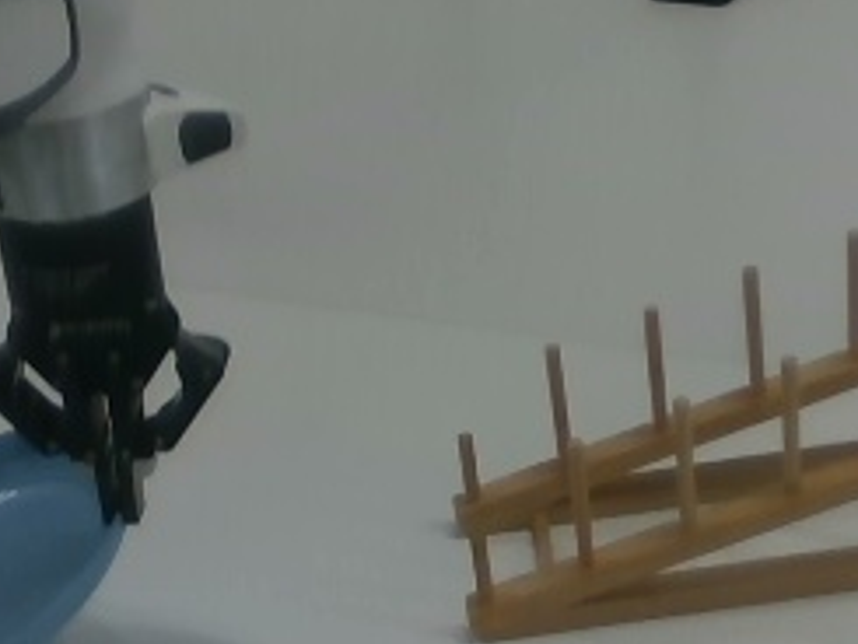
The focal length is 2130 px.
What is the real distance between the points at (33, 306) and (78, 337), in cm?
3.8
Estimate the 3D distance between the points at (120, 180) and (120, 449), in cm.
15.1
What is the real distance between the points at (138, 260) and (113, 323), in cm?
4.1
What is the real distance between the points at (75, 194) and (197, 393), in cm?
12.7
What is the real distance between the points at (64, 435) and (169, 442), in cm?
5.4
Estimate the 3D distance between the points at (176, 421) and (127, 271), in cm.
8.8
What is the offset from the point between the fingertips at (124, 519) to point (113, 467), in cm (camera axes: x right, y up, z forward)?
-0.4, 2.7, -1.0
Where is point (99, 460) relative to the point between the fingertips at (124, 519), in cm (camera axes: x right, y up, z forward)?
-0.8, 3.1, -2.9
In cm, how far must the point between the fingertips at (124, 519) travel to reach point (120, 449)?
4.9
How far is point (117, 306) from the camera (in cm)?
99.3
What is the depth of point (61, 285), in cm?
98.2
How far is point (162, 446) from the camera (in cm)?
104.7
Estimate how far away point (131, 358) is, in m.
1.027
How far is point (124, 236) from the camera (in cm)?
98.3
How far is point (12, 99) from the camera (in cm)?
87.3
